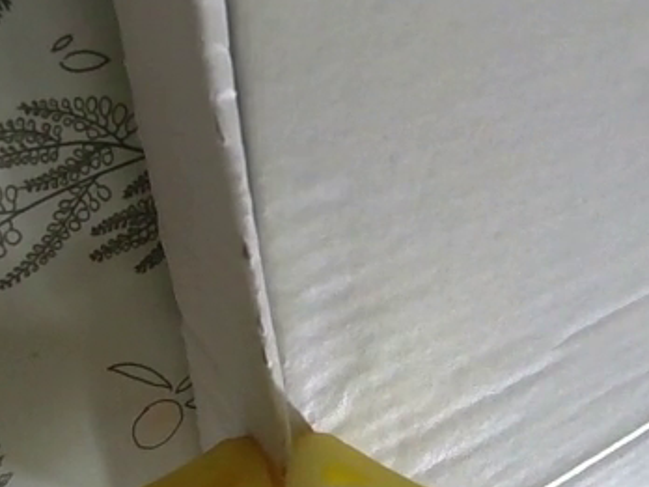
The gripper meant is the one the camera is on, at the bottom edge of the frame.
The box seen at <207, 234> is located 3 cm from the end effector's fingertips.
